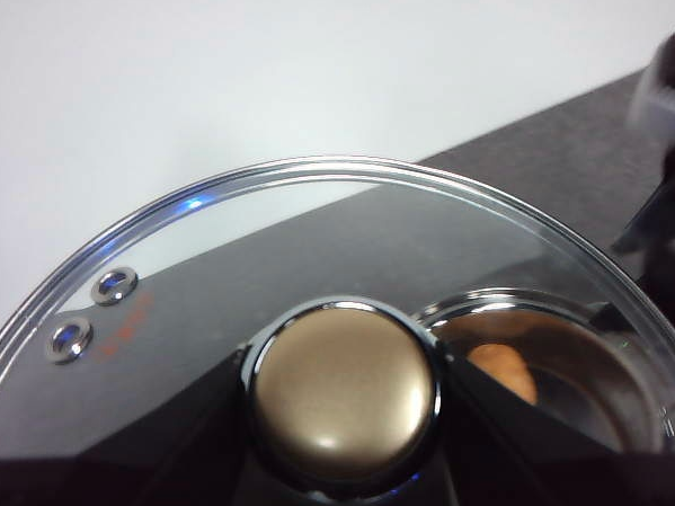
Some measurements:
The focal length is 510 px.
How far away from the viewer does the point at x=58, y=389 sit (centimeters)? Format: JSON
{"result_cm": 17.8}
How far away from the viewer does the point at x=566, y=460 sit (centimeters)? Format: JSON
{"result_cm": 7.1}
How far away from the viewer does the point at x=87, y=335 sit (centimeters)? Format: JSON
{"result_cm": 19.2}
